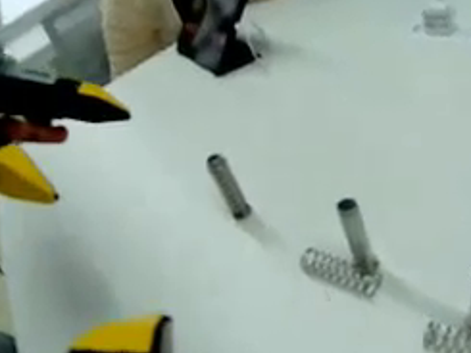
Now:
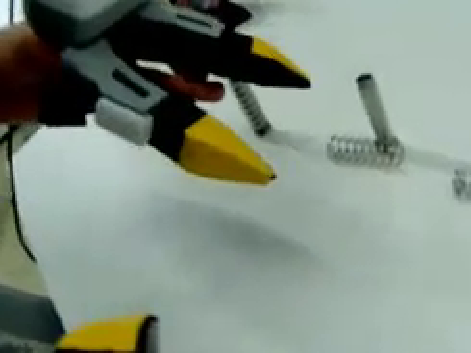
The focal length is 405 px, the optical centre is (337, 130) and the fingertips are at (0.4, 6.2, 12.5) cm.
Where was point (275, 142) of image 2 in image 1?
[249, 233]
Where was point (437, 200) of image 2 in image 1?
[407, 345]
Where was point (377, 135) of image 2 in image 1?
[355, 259]
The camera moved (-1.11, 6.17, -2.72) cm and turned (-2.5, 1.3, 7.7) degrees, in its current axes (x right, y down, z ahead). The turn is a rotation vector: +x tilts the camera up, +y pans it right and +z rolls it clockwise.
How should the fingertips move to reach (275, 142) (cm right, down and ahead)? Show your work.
In image 1: (249, 233)
Lens distortion: small
Corrected for the turn = (249, 233) rotated by (2.5, -1.3, -7.7) degrees = (254, 226)
Shift in y = 226 - 142 = 84 px
Pixels from centre = 226 - 130 = 96 px
Depth = (focal length * move down - pixels from centre * move ahead) / shift = (405 * 6.17 - 96 * (-2.72)) / 84 = (2498.85 - (-261.12)) / 84 = 2759.97 / 84 = 32.9 cm
Right of the camera = (x - centre x) * depth / focal length = (275 - 337) * 32.9 / 405 = -5.0 cm
Down from the camera = (y - centre y) * depth / focal length = (142 - 130) * 32.9 / 405 = 1.0 cm
Offset = (right, down, depth) - fingertips = (-5.0, 1.0, 32.9) - (0.4, 6.2, 12.5) = (-5.4, -5.2, 20.4) cm
Between the fingers? no
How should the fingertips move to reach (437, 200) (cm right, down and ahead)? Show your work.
In image 1: (407, 345)
Lens distortion: too large to triangulate
Depth: about 22.7 cm
Right of the camera: about 5.8 cm
Down from the camera: about 4.1 cm
Offset = (right, down, depth) - fingertips = (5.8, 4.1, 22.7) - (0.4, 6.2, 12.5) = (5.4, -2.1, 10.2) cm
Between the fingers? no
